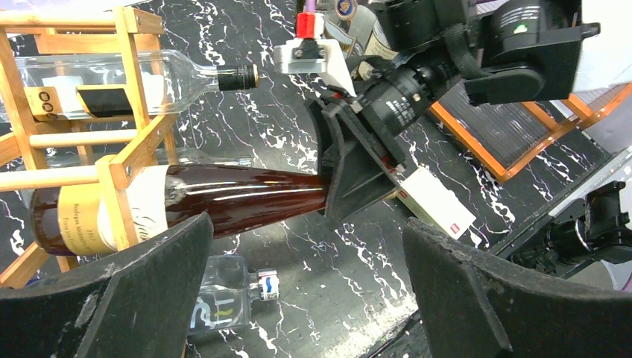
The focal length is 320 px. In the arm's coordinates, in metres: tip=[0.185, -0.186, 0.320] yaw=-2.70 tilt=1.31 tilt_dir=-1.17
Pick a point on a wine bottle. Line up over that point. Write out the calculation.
Wine bottle: pixel (249, 198)
Going straight down, the gripper lands at: (275, 283)
Gap right in the picture: about -0.032 m
Gap up in the picture: about 0.063 m
Picture right, in the arm's axes = (cos(yaw), sin(yaw)) = (cos(-2.70), sin(-2.70)) = (-0.904, -0.427)
Picture up, in the arm's axes = (-sin(yaw), cos(yaw)) = (0.427, -0.904)
Move = gap right * picture right + gap up * picture up = -0.032 * (-0.904, -0.427) + 0.063 * (0.427, -0.904) = (0.056, -0.043) m
Goal = tip + move = (0.185, -0.186) + (0.056, -0.043) = (0.241, -0.229) m
Distance to move = sqrt(0.056^2 + (-0.043)^2) = 0.071 m
Lined up already (within 0.02 m)? 0.071 >= 0.02, so no
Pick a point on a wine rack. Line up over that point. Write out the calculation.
Wine rack: pixel (121, 31)
Going straight down, the gripper lands at: (275, 283)
Gap right in the picture: about -0.153 m
Gap up in the picture: about 0.192 m
Picture right, in the arm's axes = (cos(yaw), sin(yaw)) = (cos(-2.70), sin(-2.70)) = (-0.904, -0.427)
Picture up, in the arm's axes = (-sin(yaw), cos(yaw)) = (0.427, -0.904)
Move = gap right * picture right + gap up * picture up = -0.153 * (-0.904, -0.427) + 0.192 * (0.427, -0.904) = (0.220, -0.108) m
Goal = tip + move = (0.185, -0.186) + (0.220, -0.108) = (0.405, -0.294) m
Distance to move = sqrt(0.220^2 + (-0.108)^2) = 0.245 m
Lined up already (within 0.02 m)? 0.245 >= 0.02, so no
